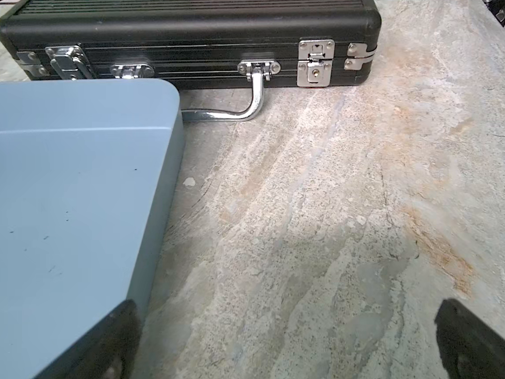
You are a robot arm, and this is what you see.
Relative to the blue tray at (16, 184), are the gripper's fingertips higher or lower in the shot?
Lower.
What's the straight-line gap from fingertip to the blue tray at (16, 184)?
About 22.1 centimetres.
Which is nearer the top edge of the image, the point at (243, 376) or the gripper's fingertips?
The gripper's fingertips.
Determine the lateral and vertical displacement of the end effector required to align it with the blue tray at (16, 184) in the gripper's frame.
Left: 18.9 centimetres; down: 2.6 centimetres.
